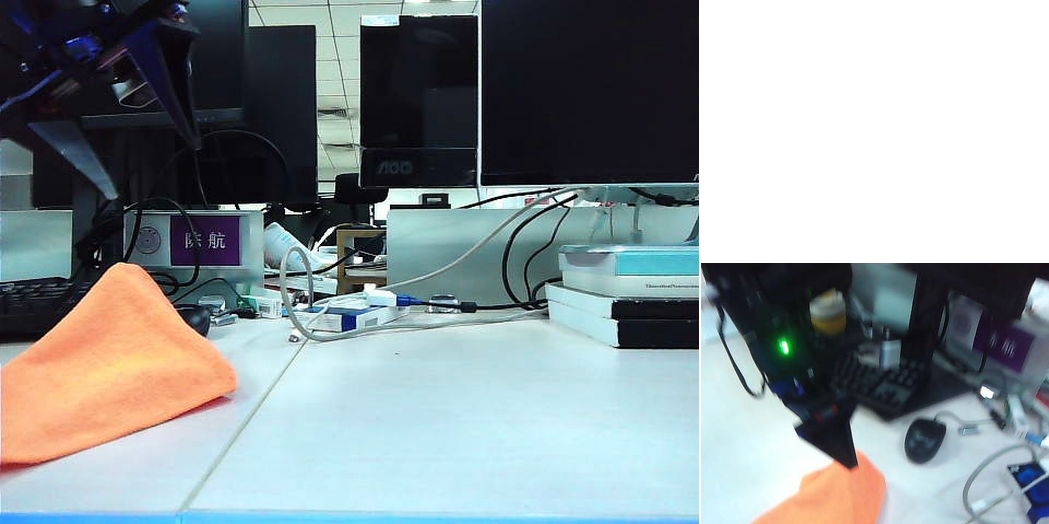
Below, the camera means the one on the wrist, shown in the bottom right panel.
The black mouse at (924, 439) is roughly 6.0 cm across.
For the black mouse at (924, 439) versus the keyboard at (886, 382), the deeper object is the keyboard.
